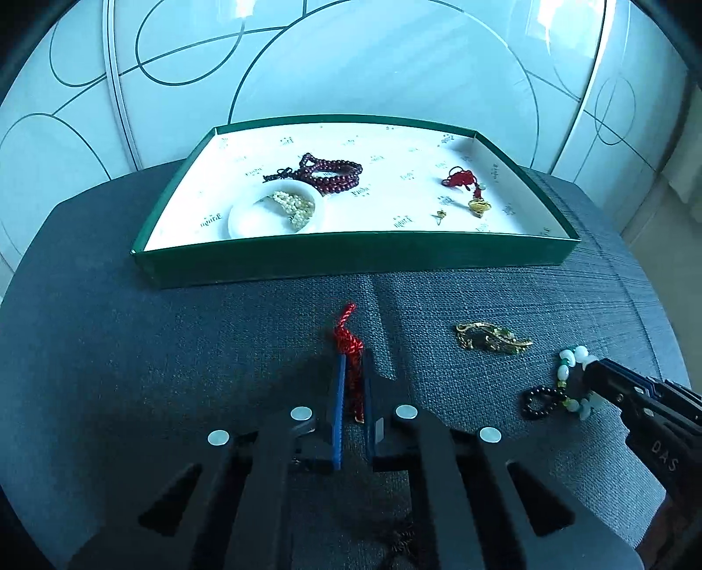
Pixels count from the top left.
does the point at [343, 276] sit closer to the lens than the point at [443, 430] does
no
does the point at [326, 118] sit closer to the lens than the point at [389, 358] does
no
does the point at [279, 297] sit closer to the lens than the point at [369, 143] does
yes
From the camera, how far is the point at [172, 198]?
around 16.4 centimeters
How far from the point at [389, 358] is the point at [443, 430]?
around 6.8 centimeters
